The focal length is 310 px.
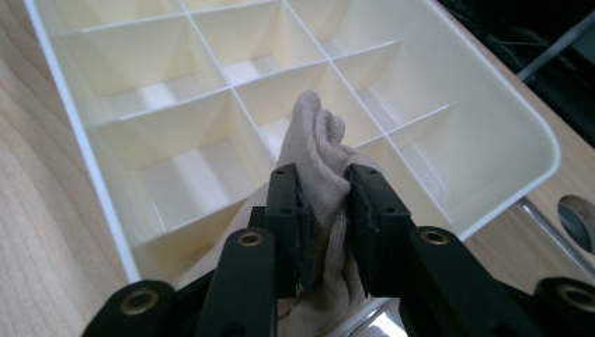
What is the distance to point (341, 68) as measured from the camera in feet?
0.644

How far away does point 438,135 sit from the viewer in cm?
20.8

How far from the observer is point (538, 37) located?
1621 millimetres

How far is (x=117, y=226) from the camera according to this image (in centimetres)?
8.8

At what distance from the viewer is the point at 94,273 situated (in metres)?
0.149

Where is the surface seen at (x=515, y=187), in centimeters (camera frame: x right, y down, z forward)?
(10.6, 0.9, 14.6)

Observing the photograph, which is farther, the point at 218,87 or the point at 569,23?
the point at 569,23

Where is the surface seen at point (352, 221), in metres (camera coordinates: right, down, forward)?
(0.016, 0.015, 0.088)

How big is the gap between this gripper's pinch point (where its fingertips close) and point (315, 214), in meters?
0.025

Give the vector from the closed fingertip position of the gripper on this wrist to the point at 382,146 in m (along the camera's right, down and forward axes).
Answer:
(0.039, -0.019, 0.057)

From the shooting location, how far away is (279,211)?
0.073 meters

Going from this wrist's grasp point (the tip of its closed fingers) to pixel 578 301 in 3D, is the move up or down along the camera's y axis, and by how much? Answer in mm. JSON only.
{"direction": "down", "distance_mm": 17}

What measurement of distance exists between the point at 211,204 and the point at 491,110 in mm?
171

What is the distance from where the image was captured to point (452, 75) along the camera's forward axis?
0.616 feet

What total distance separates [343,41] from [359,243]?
0.210 meters

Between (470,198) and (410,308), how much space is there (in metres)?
0.150

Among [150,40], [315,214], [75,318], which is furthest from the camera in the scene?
[150,40]

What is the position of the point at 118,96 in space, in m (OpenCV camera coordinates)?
(-0.113, -0.046, 0.191)

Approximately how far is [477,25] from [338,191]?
1.894 m

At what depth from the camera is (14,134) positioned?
0.558ft

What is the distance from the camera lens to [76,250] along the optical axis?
0.152 meters

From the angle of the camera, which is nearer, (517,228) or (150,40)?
(150,40)

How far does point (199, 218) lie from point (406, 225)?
8.5 centimetres

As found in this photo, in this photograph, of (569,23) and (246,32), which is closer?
(246,32)

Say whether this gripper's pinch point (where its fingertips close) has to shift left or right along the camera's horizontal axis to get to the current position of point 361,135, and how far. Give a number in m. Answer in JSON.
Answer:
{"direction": "right", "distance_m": 0.029}

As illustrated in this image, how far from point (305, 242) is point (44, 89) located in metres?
0.200

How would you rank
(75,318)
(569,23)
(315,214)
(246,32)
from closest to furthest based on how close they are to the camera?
(315,214) < (75,318) < (246,32) < (569,23)
